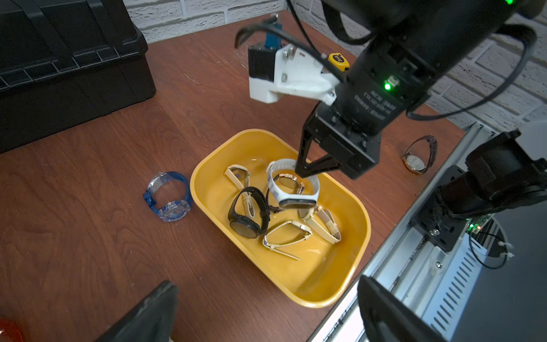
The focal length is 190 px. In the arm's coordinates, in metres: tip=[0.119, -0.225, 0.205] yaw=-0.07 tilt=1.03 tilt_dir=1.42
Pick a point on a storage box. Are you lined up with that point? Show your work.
Storage box: pixel (296, 299)
Spot straight below the gripper: (251, 295)
Error right in the picture ≈ 0.048 m
Error up in the picture ≈ -0.006 m
Picture right, in the arm's axes = (cos(yaw), sin(yaw)) = (cos(-0.07), sin(-0.07)) = (0.998, -0.070)
Picture up, in the arm's axes = (-sin(yaw), cos(yaw)) = (0.070, 0.998)
Move = error right * picture right + error up * picture up = 0.048 * (0.998, -0.070) + (-0.006) * (0.070, 0.998) = (0.047, -0.009) m
Target = tip + move = (0.119, -0.225) + (0.047, -0.009) = (0.166, -0.234) m
Distance to move = sqrt(0.047^2 + (-0.009)^2) = 0.048 m
Lined up (within 0.02 m)? 0.048 >= 0.02, so no
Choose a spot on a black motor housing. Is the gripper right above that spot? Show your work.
Black motor housing: pixel (376, 109)
Spot straight below the gripper: (251, 295)
Error right in the picture ≈ 0.092 m
Error up in the picture ≈ 0.124 m
Picture right, in the arm's axes = (cos(yaw), sin(yaw)) = (cos(-0.07), sin(-0.07)) = (0.998, -0.070)
Picture up, in the arm's axes = (-sin(yaw), cos(yaw)) = (0.070, 0.998)
Move = error right * picture right + error up * picture up = 0.092 * (0.998, -0.070) + 0.124 * (0.070, 0.998) = (0.100, 0.117) m
Target = tip + move = (0.119, -0.225) + (0.100, 0.117) = (0.219, -0.108) m
Distance to move = sqrt(0.100^2 + 0.117^2) = 0.154 m
Lined up (within 0.02 m)? 0.154 >= 0.02, so no
